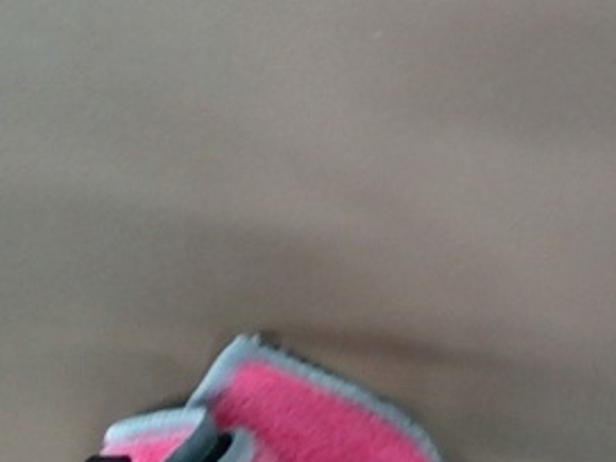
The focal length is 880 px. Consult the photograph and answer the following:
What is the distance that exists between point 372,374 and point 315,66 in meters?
0.081

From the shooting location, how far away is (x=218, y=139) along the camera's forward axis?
0.216 metres

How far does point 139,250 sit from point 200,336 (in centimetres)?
2.7

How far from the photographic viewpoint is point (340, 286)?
224mm

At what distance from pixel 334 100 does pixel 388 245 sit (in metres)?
0.039

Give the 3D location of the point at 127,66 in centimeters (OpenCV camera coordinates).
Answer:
(-4.2, -3.9, 21.3)

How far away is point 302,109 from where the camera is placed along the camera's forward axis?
21.0 centimetres

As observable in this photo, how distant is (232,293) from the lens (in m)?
0.230

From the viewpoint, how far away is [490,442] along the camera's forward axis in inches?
9.18

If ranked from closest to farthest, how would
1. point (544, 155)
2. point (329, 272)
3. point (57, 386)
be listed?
point (544, 155) → point (329, 272) → point (57, 386)

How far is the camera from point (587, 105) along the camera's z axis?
0.197m

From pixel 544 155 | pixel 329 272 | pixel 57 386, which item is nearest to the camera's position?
pixel 544 155

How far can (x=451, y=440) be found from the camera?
0.235 meters

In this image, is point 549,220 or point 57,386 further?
point 57,386

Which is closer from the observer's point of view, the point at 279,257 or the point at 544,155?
the point at 544,155

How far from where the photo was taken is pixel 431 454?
0.228 meters

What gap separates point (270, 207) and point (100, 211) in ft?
0.139

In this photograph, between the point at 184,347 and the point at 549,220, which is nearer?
the point at 549,220

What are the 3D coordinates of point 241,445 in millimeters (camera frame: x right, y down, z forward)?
(-14, 45, 197)

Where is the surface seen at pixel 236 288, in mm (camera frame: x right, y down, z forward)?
(-17, 14, 229)

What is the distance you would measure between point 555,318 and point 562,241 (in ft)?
0.069

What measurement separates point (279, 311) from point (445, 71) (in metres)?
0.075

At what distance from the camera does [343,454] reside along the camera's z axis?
0.230 metres
